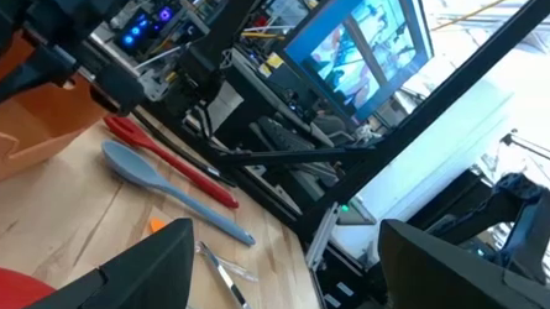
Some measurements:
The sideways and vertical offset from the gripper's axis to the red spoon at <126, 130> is 143 mm left and 53 mm down.
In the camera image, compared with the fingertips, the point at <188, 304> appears lower.
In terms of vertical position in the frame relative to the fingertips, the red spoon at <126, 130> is further up.
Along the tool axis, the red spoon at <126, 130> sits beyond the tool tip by 311 mm.
